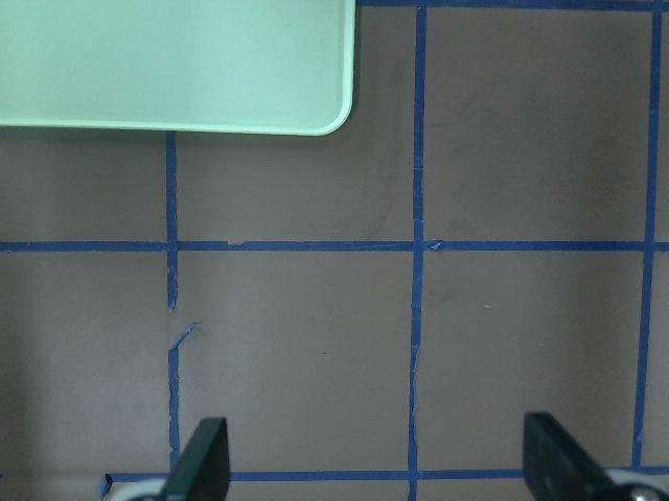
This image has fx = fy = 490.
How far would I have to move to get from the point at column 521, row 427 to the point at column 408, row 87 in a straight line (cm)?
About 36.5 cm apart.

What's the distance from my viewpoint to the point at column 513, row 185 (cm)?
48.4 cm or so.

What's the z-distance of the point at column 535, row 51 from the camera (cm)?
About 47.5 cm.

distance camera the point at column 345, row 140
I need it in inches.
Around 18.7 in.

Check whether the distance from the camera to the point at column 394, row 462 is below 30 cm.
no

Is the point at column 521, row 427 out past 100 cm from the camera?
no

